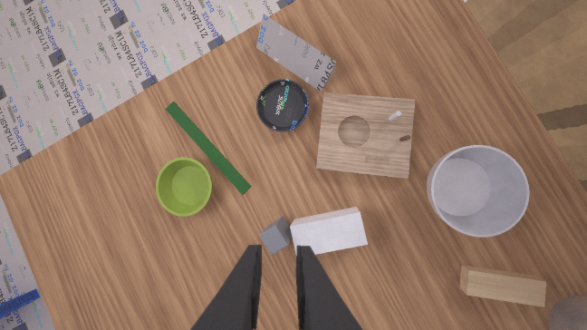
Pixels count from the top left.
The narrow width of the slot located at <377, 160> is 0.4 in.
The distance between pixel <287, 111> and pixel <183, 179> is 7.3 in.
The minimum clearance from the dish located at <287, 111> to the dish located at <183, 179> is 4.0 in.
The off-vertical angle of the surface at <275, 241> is 90 deg.
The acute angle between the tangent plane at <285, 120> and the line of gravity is 90 deg.
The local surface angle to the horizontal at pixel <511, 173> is 82 deg.
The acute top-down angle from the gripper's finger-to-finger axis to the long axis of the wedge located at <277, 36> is 35 deg.
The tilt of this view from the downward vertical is 6 deg.
